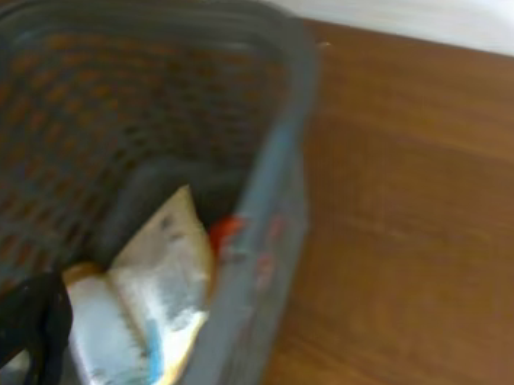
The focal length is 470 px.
Identify whether the dark basket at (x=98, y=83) is left or right of the gripper in the image. Use a full sentence.
With the gripper as reference, the dark basket sits to the left.
Looking down the gripper's axis, how far ahead of the tips is the dark basket? Give it in centimetres. Use a full sentence.
Looking down the gripper's axis, the fingertips are behind the dark basket by 36.6 cm.
